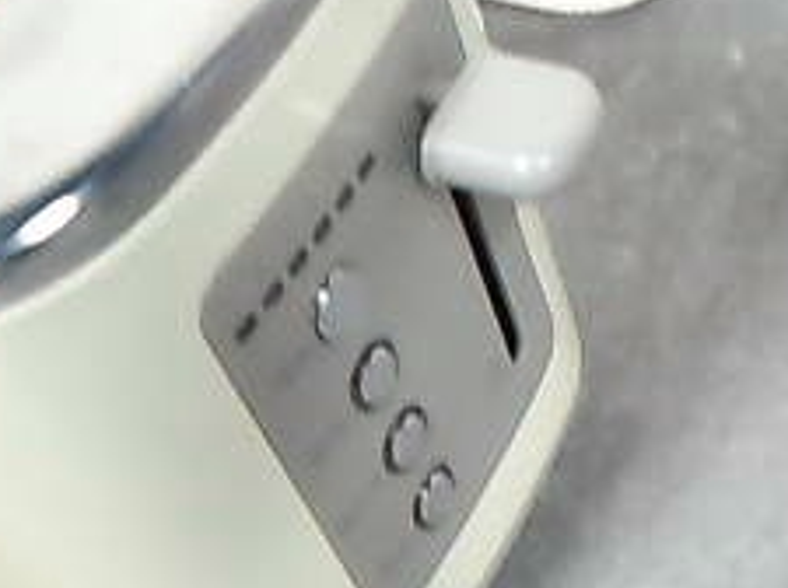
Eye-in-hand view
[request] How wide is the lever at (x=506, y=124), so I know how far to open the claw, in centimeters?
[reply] 2.8
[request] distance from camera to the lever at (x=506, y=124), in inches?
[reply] 11.0
